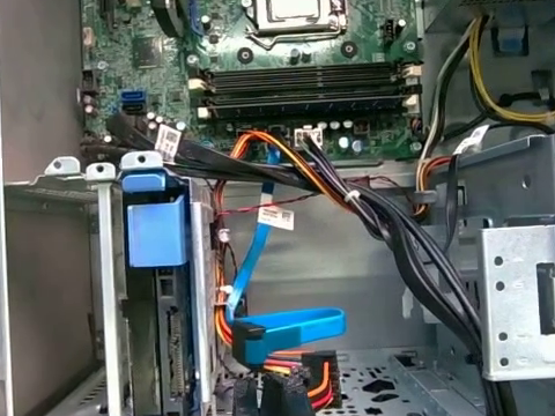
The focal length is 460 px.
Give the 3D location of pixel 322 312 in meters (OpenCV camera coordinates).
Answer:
(0.018, 0.043, 0.190)

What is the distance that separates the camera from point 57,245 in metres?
0.278

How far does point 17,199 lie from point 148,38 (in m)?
0.161

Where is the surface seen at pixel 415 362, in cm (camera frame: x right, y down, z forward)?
(10.0, 11.3, 33.9)

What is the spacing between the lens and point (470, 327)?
220 millimetres

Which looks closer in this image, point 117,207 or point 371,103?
point 117,207

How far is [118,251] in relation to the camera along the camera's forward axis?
192mm

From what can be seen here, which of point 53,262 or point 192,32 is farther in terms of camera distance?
point 192,32

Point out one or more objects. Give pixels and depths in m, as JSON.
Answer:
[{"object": "disk", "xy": [160, 319], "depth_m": 0.190}, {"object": "drive cage", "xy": [47, 284], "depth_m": 0.260}]

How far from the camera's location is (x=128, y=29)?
13.00 inches

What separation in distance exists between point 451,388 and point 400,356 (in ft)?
0.177

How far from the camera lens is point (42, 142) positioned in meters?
0.263

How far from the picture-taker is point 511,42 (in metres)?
0.351

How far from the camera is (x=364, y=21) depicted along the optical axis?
0.337 metres

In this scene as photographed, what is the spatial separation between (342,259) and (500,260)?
168 mm

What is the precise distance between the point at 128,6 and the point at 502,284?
0.986 ft

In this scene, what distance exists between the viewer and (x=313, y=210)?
0.350 meters
